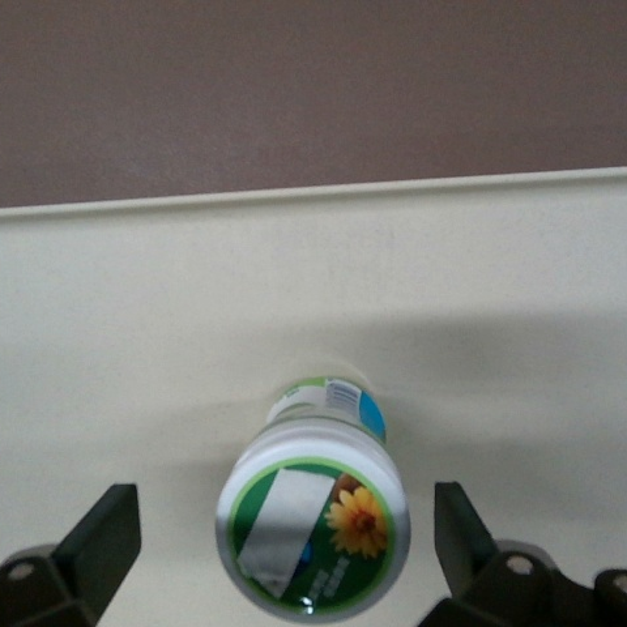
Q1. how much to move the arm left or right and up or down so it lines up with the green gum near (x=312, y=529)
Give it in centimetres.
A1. 0.8 cm to the right, 0.4 cm down

